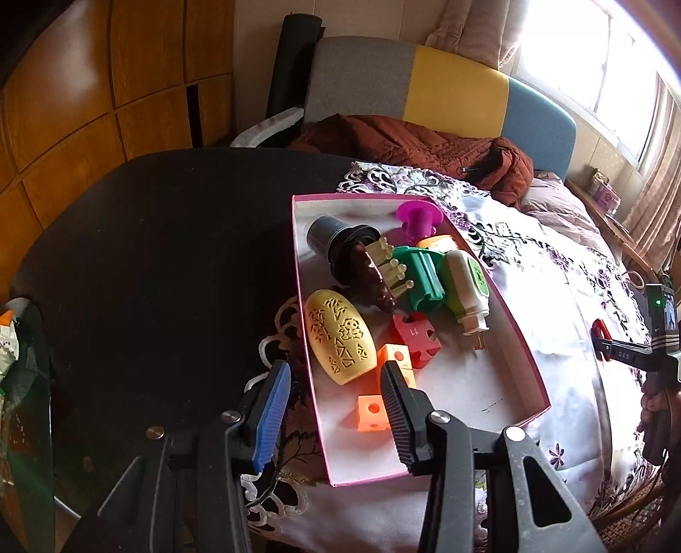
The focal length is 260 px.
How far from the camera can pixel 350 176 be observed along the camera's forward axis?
0.40m

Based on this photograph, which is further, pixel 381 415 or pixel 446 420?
pixel 381 415

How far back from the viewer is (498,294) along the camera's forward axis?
22.2 cm

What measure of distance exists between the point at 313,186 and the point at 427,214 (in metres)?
0.18

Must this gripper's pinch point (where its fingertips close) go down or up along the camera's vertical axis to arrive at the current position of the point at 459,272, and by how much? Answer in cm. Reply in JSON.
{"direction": "up", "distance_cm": 5.6}

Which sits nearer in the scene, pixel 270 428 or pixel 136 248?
pixel 270 428

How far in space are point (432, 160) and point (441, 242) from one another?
0.47m

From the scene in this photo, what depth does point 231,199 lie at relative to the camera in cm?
34.4

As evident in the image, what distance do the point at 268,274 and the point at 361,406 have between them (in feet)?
0.52

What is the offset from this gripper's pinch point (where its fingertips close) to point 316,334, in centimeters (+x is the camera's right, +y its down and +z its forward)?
(-1.3, -0.8, 5.6)

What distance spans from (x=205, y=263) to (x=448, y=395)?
10.66 inches

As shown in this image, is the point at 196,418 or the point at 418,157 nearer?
the point at 196,418

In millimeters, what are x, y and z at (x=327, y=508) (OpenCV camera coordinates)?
(-5, 140, 132)

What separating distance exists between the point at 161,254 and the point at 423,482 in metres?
0.35

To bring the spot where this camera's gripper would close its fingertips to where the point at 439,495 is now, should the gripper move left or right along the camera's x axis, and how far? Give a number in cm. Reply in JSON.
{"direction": "right", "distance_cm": 2.5}

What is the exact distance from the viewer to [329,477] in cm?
12.1

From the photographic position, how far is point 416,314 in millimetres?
217

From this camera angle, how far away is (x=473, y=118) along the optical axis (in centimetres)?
69.1

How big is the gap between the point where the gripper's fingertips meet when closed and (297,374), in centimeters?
7.1

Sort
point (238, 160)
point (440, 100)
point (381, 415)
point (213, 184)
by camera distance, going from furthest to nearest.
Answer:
point (440, 100), point (238, 160), point (213, 184), point (381, 415)

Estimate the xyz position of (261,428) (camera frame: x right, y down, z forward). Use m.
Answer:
(-0.023, 0.041, 0.073)

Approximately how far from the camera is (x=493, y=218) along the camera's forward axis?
378 millimetres

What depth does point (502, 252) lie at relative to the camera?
311 mm

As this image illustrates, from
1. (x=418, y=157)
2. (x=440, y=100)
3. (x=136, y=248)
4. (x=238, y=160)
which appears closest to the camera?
(x=136, y=248)

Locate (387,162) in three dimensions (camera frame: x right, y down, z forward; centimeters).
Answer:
(13.2, -34.0, 58.7)

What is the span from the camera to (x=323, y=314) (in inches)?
7.46

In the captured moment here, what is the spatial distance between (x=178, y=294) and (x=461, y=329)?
281 millimetres
